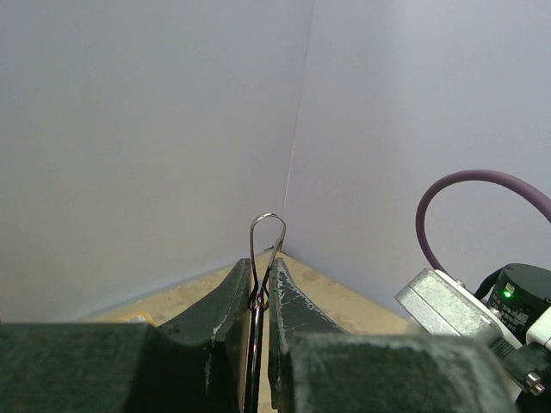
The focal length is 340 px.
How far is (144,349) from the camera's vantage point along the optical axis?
0.107 ft

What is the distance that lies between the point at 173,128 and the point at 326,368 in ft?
2.21

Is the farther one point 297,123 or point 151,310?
point 297,123

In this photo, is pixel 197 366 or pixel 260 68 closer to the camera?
pixel 197 366

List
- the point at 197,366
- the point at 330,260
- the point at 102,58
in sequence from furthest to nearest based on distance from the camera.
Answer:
1. the point at 330,260
2. the point at 102,58
3. the point at 197,366

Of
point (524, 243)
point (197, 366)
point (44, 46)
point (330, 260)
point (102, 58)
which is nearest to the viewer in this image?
point (197, 366)

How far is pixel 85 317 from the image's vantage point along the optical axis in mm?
616

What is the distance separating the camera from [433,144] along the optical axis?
0.67 meters

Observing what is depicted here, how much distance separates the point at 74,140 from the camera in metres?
0.53

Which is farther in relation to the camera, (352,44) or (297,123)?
(297,123)

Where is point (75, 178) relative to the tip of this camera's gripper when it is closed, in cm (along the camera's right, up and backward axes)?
(-32.9, 7.6, -39.8)

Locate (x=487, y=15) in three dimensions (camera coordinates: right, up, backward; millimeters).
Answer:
(361, 337, -576)

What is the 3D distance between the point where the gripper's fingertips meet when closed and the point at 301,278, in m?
0.70

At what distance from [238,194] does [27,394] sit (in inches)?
31.77

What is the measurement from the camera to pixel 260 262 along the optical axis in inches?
35.14

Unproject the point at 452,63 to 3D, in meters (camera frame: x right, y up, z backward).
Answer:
(0.325, 0.276, -0.624)

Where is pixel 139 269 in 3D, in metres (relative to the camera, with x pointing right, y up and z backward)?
(-0.289, -0.124, -0.688)

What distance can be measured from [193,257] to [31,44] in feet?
1.62

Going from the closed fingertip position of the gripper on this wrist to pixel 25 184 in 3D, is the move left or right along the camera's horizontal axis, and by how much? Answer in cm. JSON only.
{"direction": "left", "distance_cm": 37.5}

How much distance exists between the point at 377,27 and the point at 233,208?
52.1cm

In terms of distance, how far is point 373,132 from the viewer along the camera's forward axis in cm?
75.7

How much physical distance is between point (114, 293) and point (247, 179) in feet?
1.28

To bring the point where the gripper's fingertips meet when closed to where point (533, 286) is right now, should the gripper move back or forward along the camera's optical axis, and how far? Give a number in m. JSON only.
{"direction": "forward", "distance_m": 0.047}

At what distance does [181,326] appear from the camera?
7.5cm

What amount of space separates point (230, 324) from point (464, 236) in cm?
68.9

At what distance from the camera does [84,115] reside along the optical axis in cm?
52.8

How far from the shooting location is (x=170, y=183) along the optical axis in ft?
2.23
